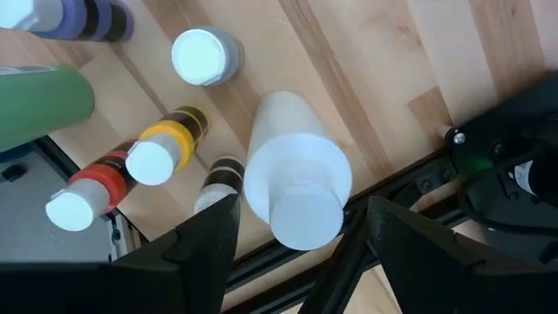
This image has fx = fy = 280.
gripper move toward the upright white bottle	left: 0 cm, up: 1 cm, forward: 0 cm
